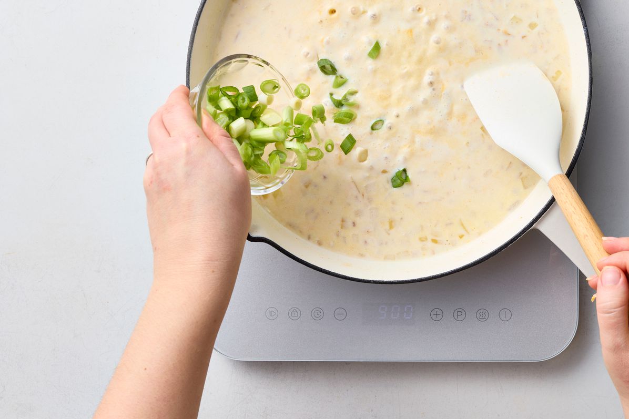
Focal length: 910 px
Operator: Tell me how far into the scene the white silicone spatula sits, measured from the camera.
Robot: The white silicone spatula has a depth from the camera of 26.2 inches.
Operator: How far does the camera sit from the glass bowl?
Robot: The image puts the glass bowl at a depth of 26.2 inches.
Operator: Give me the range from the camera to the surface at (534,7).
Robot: Measured from the camera, the surface at (534,7) is 27.5 inches away.
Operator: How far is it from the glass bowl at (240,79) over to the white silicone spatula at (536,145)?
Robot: The white silicone spatula at (536,145) lies at a distance from the glass bowl at (240,79) of about 8.8 inches.
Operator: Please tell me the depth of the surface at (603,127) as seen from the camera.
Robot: The range from the camera to the surface at (603,127) is 29.2 inches.
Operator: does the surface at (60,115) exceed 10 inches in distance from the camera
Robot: Yes
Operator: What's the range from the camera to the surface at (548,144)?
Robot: Measured from the camera, the surface at (548,144) is 26.3 inches away.
